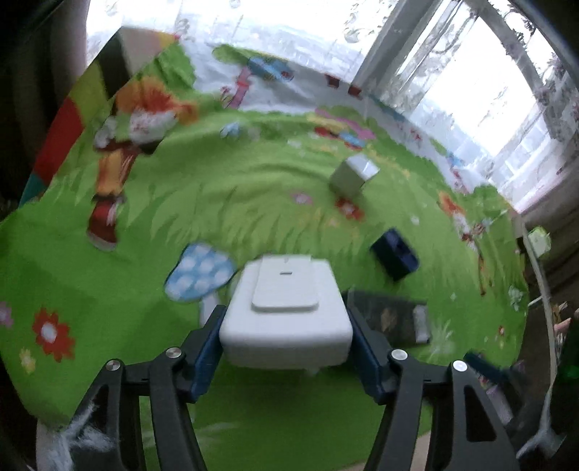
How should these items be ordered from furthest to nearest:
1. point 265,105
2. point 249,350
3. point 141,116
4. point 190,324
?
point 265,105, point 141,116, point 190,324, point 249,350

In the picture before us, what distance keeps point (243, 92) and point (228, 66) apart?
8.2 centimetres

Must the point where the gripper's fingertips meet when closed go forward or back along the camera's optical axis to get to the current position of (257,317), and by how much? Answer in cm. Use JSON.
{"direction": "back", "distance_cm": 3.4}

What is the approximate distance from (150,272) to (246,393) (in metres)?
0.102

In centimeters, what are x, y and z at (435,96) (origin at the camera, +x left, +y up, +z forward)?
(-39.8, 40.7, 38.2)

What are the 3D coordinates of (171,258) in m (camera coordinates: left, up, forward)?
(0.082, -0.005, 0.146)

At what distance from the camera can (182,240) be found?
15.8 centimetres

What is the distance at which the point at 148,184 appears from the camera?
159 millimetres

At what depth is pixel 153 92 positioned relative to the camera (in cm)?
19.3

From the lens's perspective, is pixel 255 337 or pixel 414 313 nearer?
pixel 255 337

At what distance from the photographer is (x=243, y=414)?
112 mm

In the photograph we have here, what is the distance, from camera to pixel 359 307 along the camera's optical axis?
0.135m

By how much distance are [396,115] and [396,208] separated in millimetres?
347

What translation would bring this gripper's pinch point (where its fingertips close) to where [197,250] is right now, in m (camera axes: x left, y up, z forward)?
(0.066, 0.035, 0.028)

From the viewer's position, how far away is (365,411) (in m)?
0.135

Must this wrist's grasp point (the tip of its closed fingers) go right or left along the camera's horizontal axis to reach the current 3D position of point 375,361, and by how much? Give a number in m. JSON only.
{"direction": "right", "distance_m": 0.034}

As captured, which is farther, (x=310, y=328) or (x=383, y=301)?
(x=383, y=301)

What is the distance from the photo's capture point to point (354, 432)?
123mm

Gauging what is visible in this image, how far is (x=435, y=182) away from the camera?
0.419 metres

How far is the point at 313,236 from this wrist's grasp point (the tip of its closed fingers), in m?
0.092

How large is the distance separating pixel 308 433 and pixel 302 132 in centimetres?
36.2

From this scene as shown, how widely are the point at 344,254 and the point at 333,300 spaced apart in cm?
10.6

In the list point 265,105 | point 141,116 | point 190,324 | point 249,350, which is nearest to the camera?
point 249,350

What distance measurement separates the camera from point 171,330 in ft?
0.394

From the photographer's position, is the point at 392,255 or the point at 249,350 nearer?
the point at 249,350

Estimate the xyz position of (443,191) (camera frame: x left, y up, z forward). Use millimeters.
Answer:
(-371, 140, 416)

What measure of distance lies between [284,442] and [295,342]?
0.092 metres
